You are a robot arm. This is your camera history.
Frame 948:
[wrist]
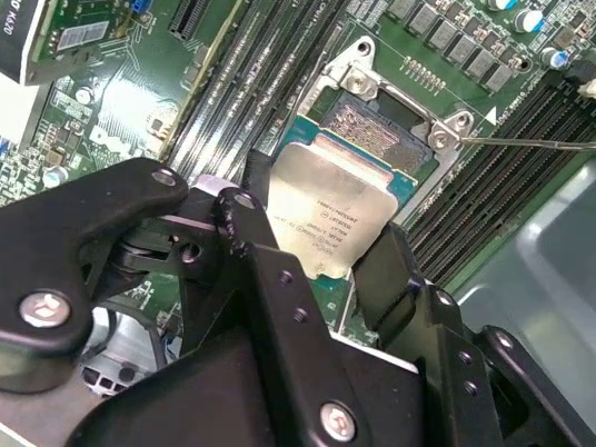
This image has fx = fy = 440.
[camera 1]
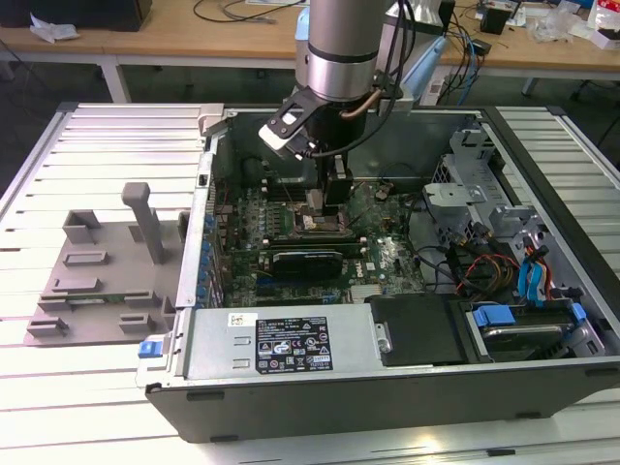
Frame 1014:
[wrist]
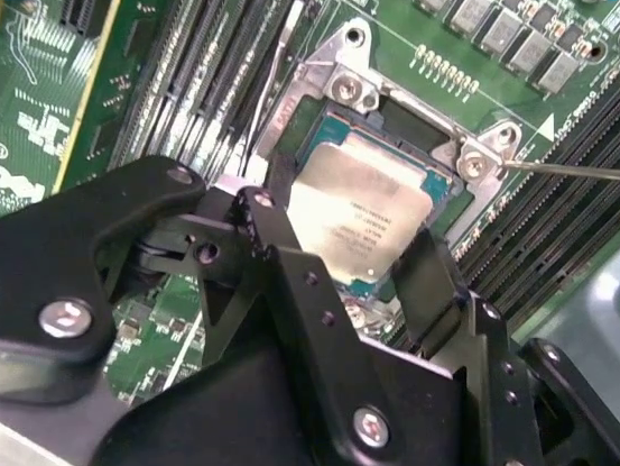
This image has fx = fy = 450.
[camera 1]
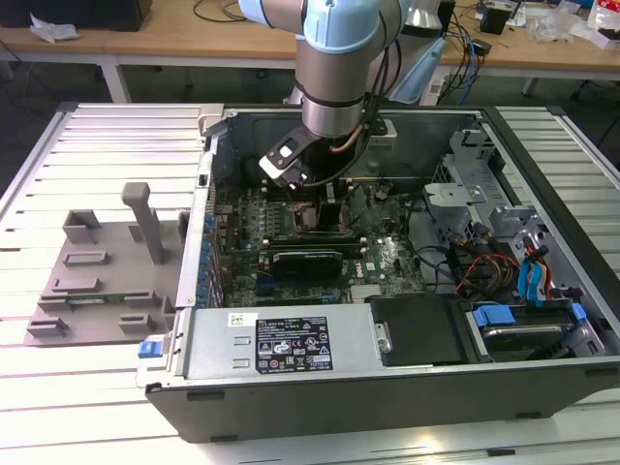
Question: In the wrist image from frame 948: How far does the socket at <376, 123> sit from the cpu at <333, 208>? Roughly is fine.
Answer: 0.07 metres

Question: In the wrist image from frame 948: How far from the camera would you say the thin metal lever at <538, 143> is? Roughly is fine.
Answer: 0.20 metres

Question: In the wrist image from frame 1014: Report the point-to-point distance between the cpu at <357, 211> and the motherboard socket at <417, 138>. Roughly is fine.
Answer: 0.03 metres

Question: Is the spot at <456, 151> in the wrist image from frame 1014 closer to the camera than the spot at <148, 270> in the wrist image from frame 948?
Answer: nope

